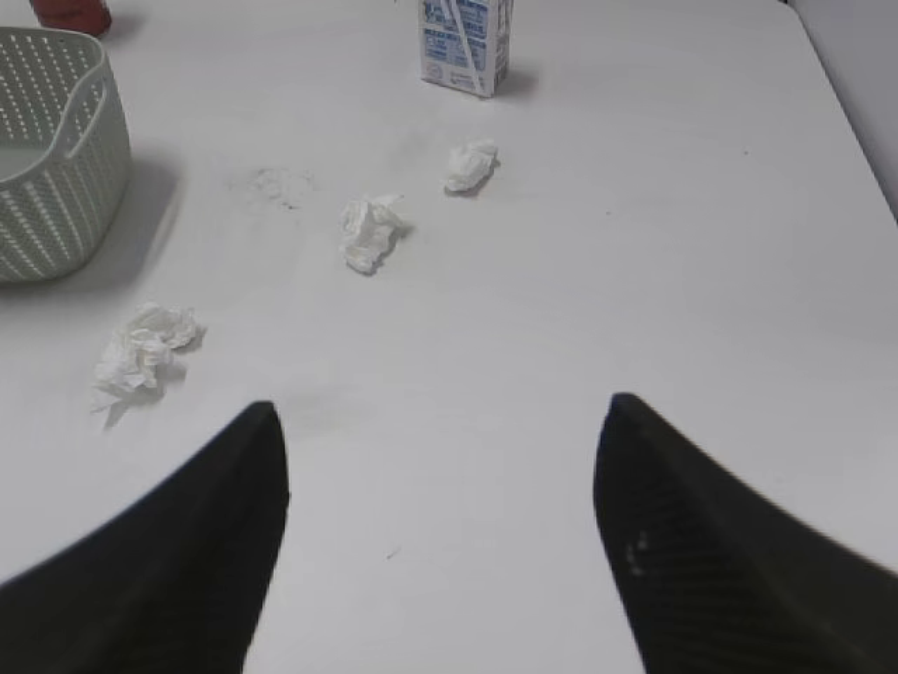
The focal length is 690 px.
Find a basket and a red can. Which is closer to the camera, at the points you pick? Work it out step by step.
Basket: at (63, 132), depth: about 35.9 cm
Red can: at (91, 21), depth: about 58.0 cm
Comparison: 35.9 < 58.0
Answer: basket
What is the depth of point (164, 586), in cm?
7.1
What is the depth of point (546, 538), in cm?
31.9
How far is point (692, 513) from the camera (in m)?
0.083
